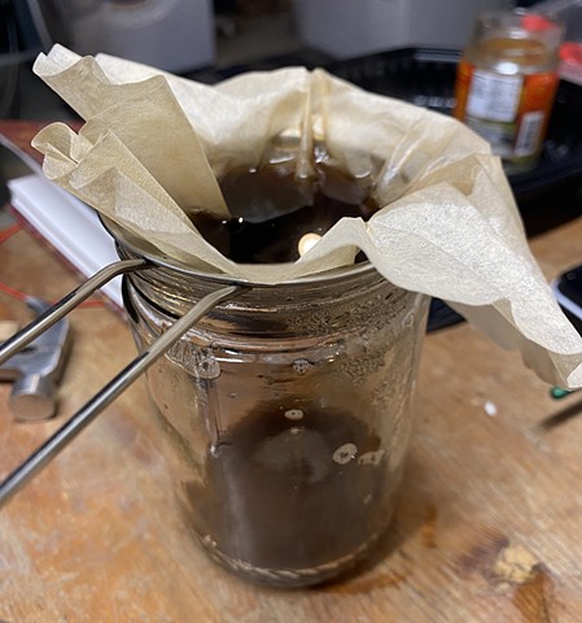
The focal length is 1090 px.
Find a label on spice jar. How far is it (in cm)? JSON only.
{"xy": [506, 108], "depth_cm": 68.4}
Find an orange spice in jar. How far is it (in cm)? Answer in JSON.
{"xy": [510, 83], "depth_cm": 67.5}
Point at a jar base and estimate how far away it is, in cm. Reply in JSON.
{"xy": [288, 573], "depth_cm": 46.1}
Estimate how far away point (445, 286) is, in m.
0.374
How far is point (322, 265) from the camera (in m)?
0.384
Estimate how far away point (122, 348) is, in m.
0.592
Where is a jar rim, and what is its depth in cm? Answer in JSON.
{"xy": [221, 277], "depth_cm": 37.3}
